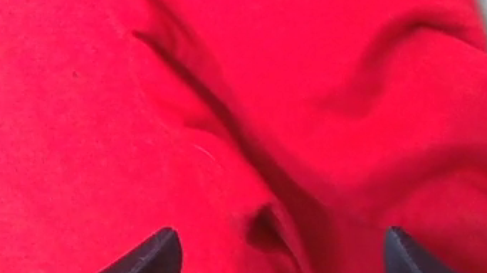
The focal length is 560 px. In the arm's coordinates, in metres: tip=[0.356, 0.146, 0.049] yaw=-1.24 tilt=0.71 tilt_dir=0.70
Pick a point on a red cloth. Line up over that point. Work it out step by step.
Red cloth: at (121, 29)
Going straight down, the gripper lands at: (307, 212)
Gap right in the picture ≈ -0.066 m
Gap up in the picture ≈ 0.057 m
Picture right, in the arm's axes = (cos(yaw), sin(yaw)) = (cos(-1.24), sin(-1.24)) = (0.325, -0.946)
Picture up, in the arm's axes = (-sin(yaw), cos(yaw)) = (0.946, 0.325)
Move = gap right * picture right + gap up * picture up = -0.066 * (0.325, -0.946) + 0.057 * (0.946, 0.325) = (0.032, 0.081) m
Target = tip + move = (0.356, 0.146) + (0.032, 0.081) = (0.388, 0.227) m
Length of the move = sqrt(0.032^2 + 0.081^2) = 0.087 m
Already lined up (within 0.02 m)? 0.087 >= 0.02, so no
